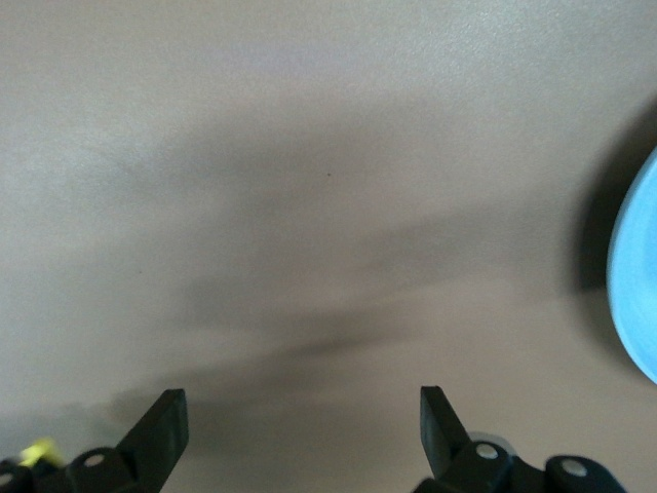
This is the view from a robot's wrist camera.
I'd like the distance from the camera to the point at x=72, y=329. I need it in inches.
10.1 in
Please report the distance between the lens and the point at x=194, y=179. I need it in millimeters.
212 mm
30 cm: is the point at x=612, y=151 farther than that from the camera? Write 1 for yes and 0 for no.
0
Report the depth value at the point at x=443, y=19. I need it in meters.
0.174 m
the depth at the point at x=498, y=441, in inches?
10.1 in
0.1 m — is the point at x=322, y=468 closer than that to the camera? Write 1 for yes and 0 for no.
0
